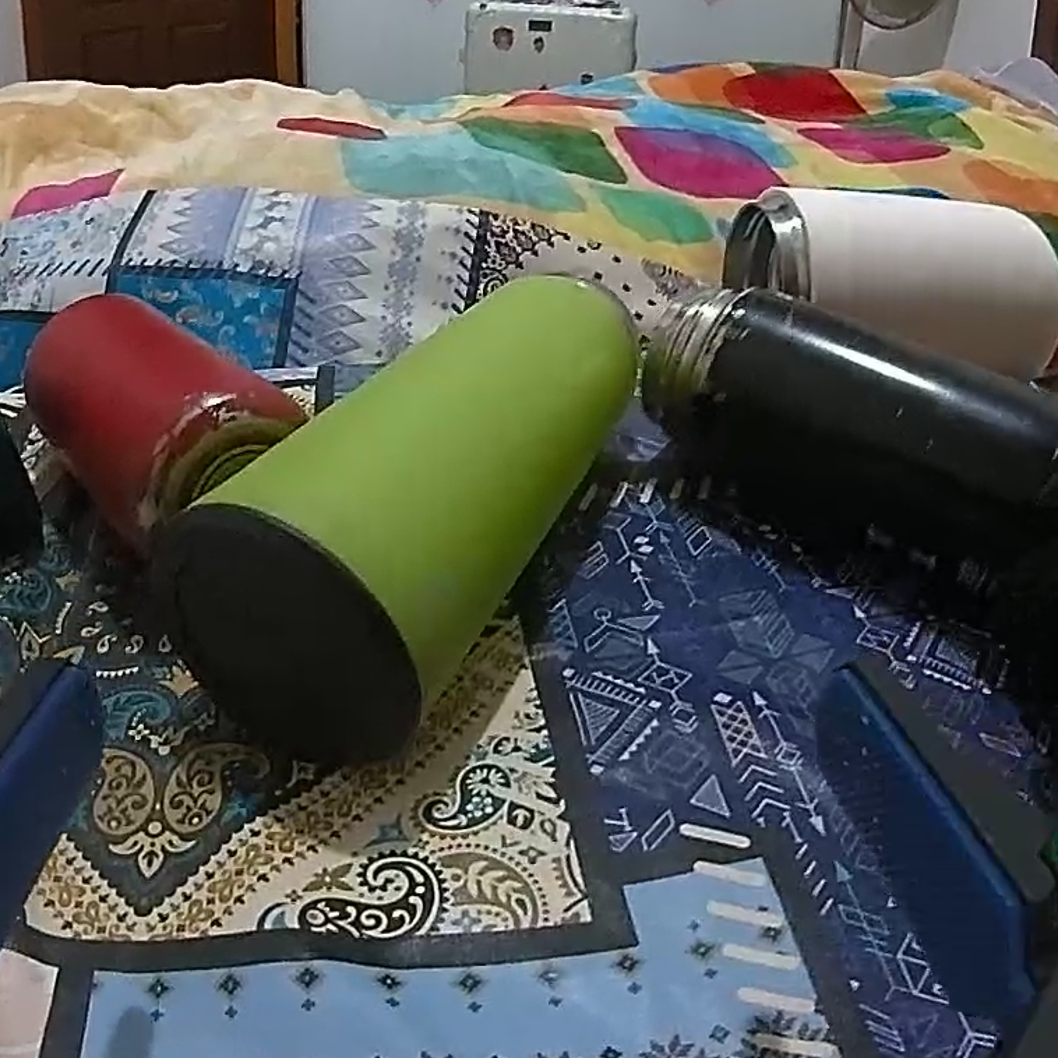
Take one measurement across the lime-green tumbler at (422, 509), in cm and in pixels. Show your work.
Physical size ≈ 5.7 cm
Opposite edges: (345, 399), (493, 611)
Size in pixels = √((493 - 345)² + (611 - 399)²) = 259 px
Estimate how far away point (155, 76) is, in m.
2.472
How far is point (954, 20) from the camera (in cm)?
162.7
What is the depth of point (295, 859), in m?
0.149
